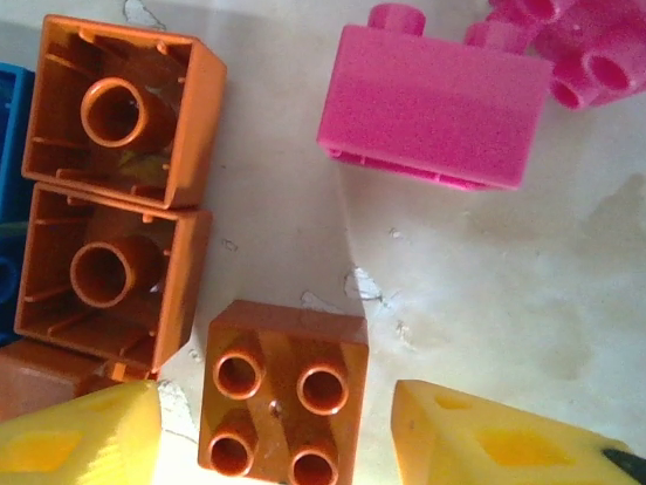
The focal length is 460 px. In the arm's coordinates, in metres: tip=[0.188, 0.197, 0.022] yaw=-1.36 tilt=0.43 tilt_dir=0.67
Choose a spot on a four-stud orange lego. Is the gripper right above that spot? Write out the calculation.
Four-stud orange lego: at (280, 395)
Spot straight below the gripper: (277, 404)
Error right in the image: about 0.002 m
Error up in the image: about 0.003 m
Image right, in the arm's axes = (cos(yaw), sin(yaw)) = (cos(-1.36), sin(-1.36)) = (0.209, -0.978)
Image up, in the arm's axes = (-sin(yaw), cos(yaw)) = (0.978, 0.209)
Move = error right * image right + error up * image up = 0.002 * (0.209, -0.978) + 0.003 * (0.978, 0.209) = (0.003, -0.001) m
New position = tip + move = (0.188, 0.197) + (0.003, -0.001) = (0.191, 0.196) m
Distance to move = sqrt(0.003^2 + (-0.001)^2) = 0.003 m
Lined up (within 0.02 m)? 0.003 < 0.02, so yes
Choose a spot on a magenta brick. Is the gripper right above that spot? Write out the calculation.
Magenta brick: at (432, 108)
Spot straight below the gripper: (277, 404)
Error right in the image: about 0.027 m
Error up in the image: about 0.055 m
Image right, in the arm's axes = (cos(yaw), sin(yaw)) = (cos(-1.36), sin(-1.36)) = (0.209, -0.978)
Image up, in the arm's axes = (-sin(yaw), cos(yaw)) = (0.978, 0.209)
Move = error right * image right + error up * image up = 0.027 * (0.209, -0.978) + 0.055 * (0.978, 0.209) = (0.059, -0.015) m
New position = tip + move = (0.188, 0.197) + (0.059, -0.015) = (0.247, 0.182) m
Distance to move = sqrt(0.059^2 + (-0.015)^2) = 0.061 m
Lined up (within 0.02 m)? 0.061 >= 0.02, so no
